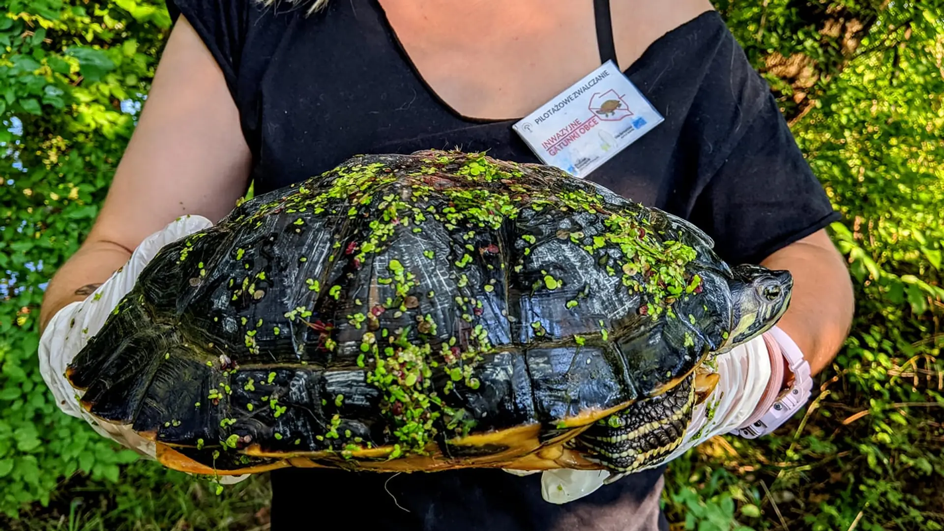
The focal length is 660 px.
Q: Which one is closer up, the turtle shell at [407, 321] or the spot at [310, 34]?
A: The turtle shell at [407, 321]
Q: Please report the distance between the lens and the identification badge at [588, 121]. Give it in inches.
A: About 14.9 inches
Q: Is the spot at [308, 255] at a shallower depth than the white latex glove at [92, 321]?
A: Yes
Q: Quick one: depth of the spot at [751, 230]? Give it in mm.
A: About 390 millimetres
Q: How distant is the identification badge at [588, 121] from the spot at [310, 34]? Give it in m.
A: About 0.166 metres
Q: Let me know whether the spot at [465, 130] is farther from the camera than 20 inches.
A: No
